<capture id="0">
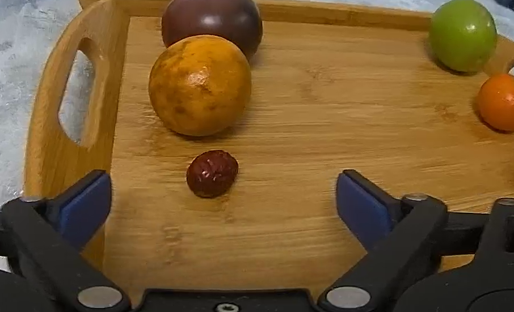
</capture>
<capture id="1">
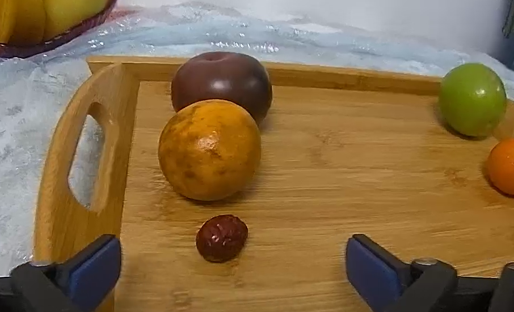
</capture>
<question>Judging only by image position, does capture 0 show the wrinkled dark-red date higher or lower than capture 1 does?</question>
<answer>higher</answer>
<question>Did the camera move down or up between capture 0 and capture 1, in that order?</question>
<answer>up</answer>
